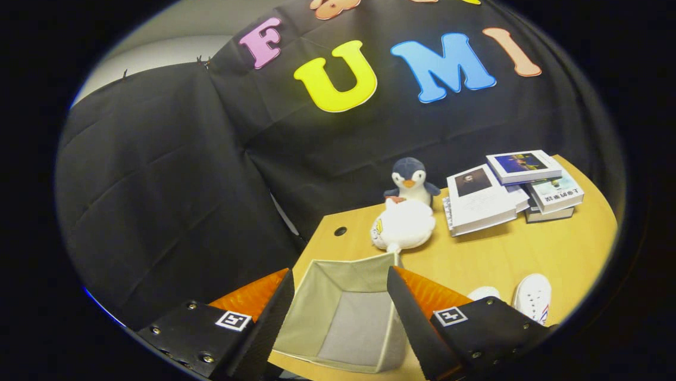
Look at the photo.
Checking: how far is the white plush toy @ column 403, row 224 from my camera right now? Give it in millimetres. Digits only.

488

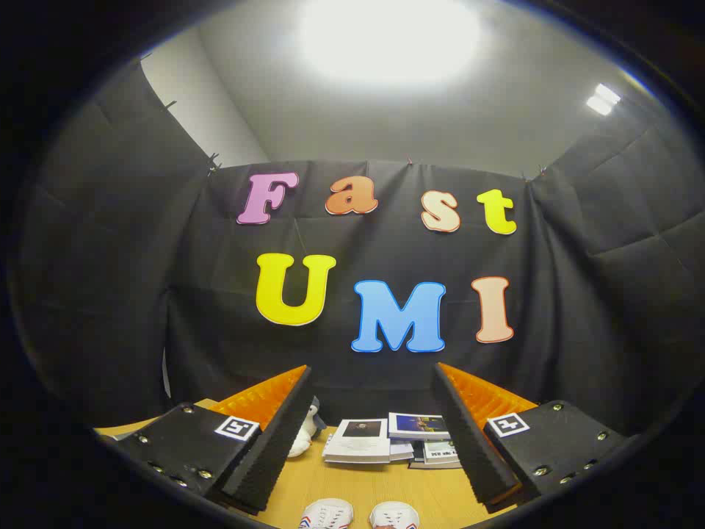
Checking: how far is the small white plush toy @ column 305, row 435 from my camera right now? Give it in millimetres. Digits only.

512

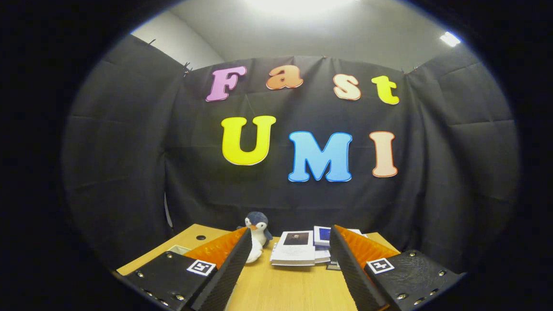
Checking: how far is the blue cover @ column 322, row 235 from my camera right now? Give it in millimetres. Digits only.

565

